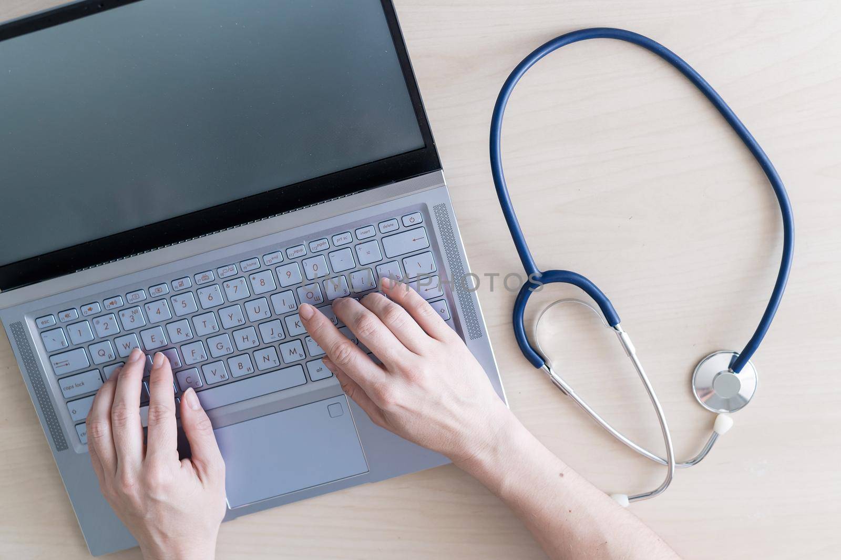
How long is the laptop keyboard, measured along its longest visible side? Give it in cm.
29.0 cm

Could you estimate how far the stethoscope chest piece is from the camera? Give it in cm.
50.7 cm

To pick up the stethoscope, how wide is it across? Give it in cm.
21.3 cm

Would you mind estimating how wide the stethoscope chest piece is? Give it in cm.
4.6 cm

